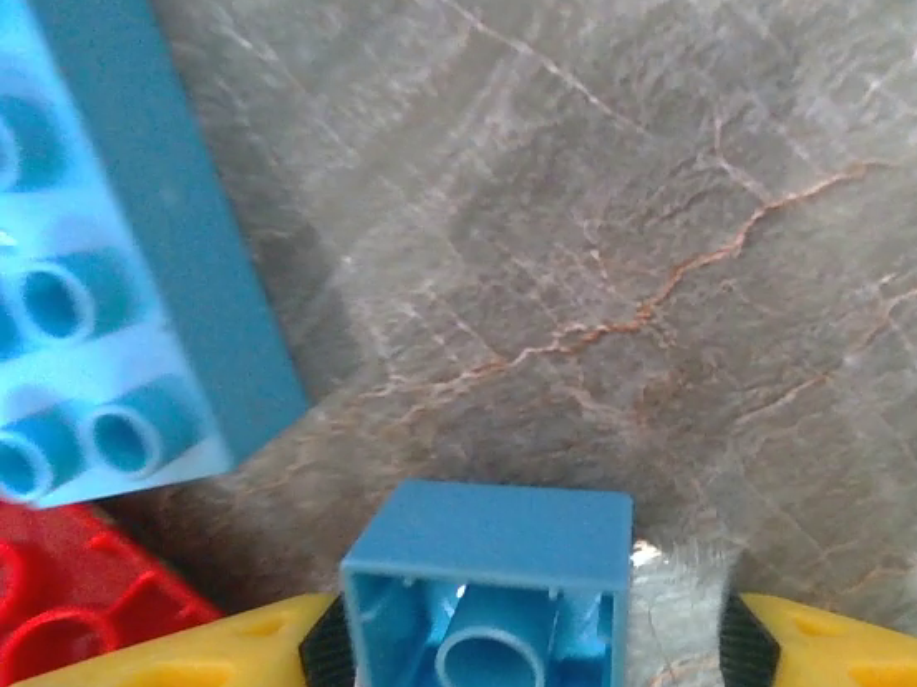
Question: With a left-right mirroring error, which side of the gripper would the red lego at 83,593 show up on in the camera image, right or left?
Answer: right

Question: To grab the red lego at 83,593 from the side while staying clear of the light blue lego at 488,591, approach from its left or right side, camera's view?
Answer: left

